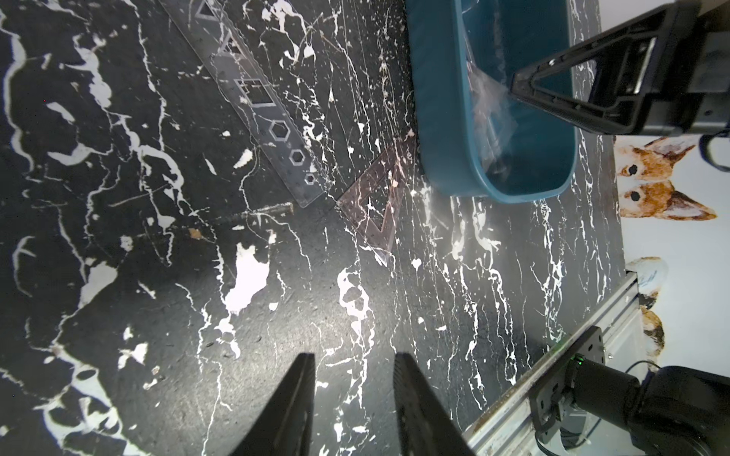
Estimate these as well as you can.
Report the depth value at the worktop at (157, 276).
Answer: ~14.6 cm
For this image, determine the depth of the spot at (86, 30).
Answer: ~13.2 cm
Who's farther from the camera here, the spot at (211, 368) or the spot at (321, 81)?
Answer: The spot at (321, 81)
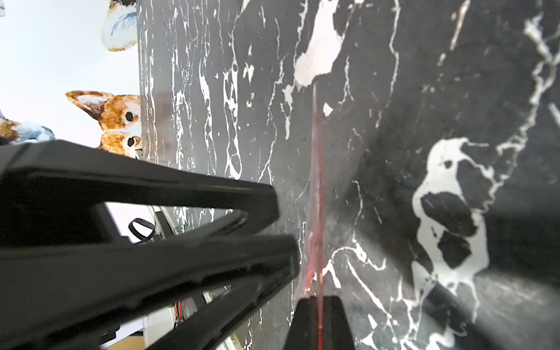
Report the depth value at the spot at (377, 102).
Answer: ~10.1 cm
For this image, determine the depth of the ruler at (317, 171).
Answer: ~13.7 cm
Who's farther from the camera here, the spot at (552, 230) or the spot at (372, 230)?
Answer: The spot at (372, 230)
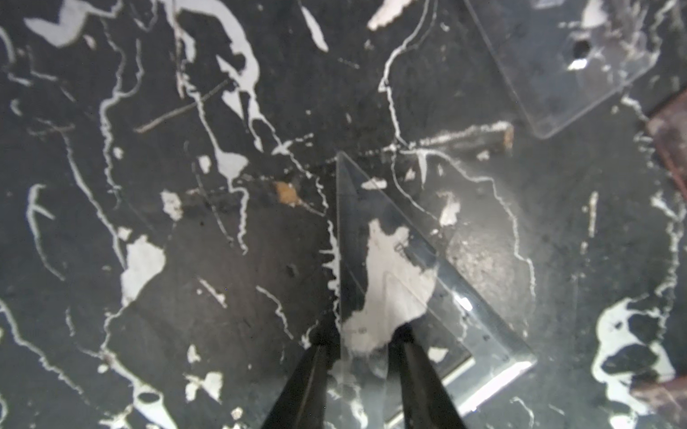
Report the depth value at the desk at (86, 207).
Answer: ~8.8 cm
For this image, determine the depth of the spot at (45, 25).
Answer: ~7.4 cm
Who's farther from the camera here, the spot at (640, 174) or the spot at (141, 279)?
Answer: The spot at (141, 279)
